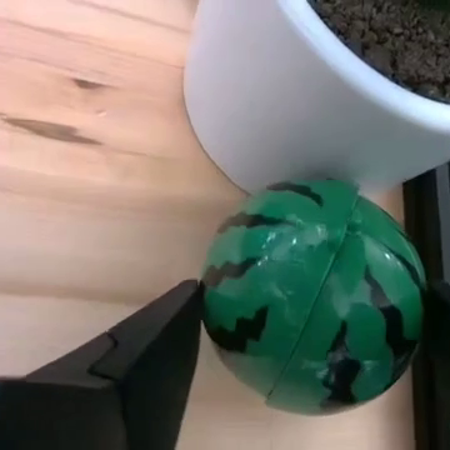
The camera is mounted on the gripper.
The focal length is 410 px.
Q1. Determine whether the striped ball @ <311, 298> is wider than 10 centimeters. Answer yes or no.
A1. no

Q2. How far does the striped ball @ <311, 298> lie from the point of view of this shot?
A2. 8.9 centimeters

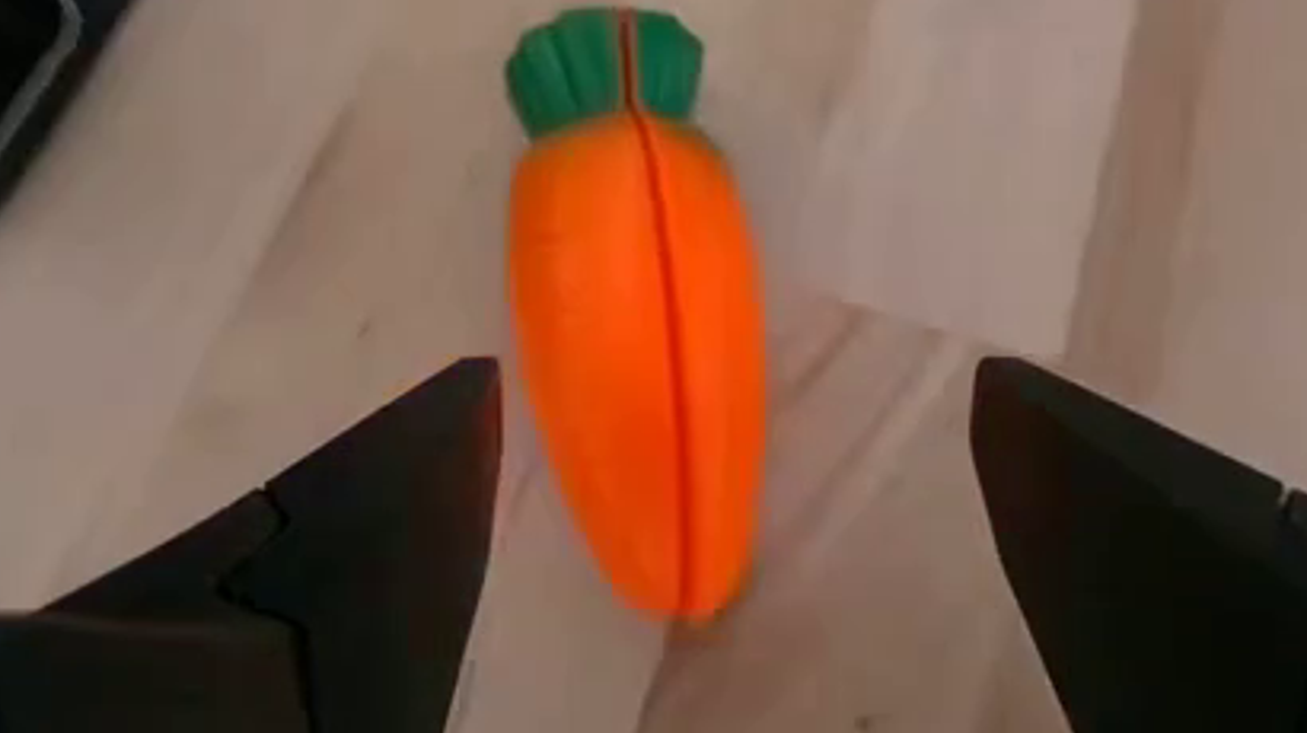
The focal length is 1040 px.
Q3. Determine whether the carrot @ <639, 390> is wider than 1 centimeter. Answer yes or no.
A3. yes

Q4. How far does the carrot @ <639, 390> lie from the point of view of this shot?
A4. 13.4 centimeters

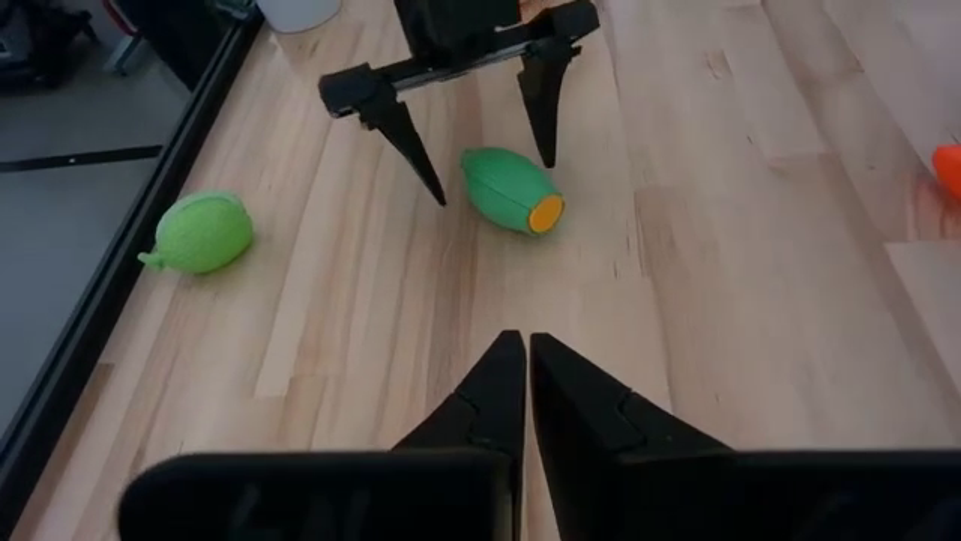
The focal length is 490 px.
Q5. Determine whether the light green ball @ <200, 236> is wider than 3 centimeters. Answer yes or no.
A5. yes

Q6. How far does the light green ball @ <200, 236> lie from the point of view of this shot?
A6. 34.9 centimeters

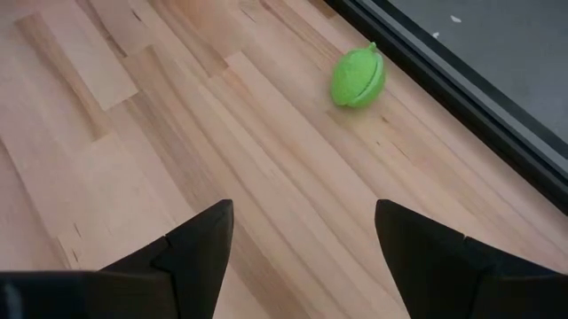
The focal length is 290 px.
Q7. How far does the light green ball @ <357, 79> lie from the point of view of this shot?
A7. 28.0 centimeters

